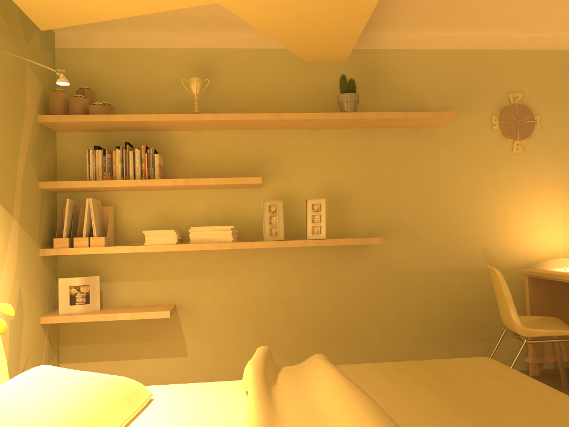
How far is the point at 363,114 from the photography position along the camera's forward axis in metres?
3.14

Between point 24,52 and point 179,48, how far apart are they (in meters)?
0.96

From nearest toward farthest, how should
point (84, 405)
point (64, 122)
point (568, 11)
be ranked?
point (84, 405)
point (64, 122)
point (568, 11)

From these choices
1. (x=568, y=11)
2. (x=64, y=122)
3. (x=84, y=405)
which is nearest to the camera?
(x=84, y=405)

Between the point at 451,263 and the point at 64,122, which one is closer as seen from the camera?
the point at 64,122

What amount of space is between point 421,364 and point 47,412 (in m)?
1.49

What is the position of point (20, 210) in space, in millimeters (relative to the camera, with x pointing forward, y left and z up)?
(2675, 1434, 14)

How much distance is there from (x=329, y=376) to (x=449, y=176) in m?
2.11

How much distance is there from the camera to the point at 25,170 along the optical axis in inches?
108

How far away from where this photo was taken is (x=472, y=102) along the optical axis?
3531 mm

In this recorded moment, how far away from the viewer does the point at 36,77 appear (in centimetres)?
295

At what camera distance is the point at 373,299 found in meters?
3.40

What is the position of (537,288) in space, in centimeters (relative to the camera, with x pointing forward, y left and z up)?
(334, -172, -51)

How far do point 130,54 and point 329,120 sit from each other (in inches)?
55.6

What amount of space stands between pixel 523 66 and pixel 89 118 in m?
3.01

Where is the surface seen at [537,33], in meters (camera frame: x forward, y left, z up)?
(3.55, -1.82, 1.30)

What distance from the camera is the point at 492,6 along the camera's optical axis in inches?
122

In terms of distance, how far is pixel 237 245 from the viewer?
3.03m

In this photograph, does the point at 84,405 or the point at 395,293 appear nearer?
the point at 84,405

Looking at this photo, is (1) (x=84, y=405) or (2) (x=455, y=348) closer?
(1) (x=84, y=405)

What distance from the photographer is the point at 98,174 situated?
3.06 m

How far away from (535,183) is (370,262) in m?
1.34

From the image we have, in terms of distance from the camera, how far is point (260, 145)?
11.1 ft
